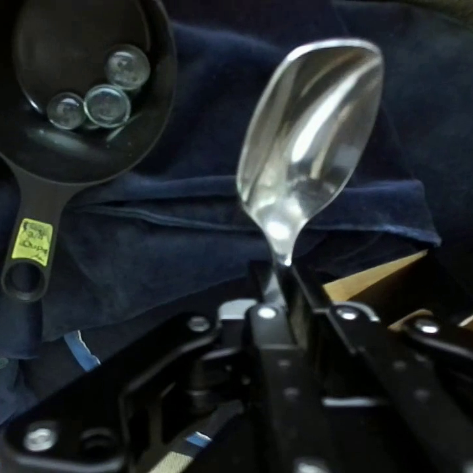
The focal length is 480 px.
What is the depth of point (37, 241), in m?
0.23
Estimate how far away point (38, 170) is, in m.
0.20
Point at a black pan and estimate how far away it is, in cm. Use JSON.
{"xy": [37, 43], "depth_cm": 20.4}
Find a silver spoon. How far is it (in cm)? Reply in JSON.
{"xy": [311, 125], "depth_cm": 14.1}
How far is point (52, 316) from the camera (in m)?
0.30
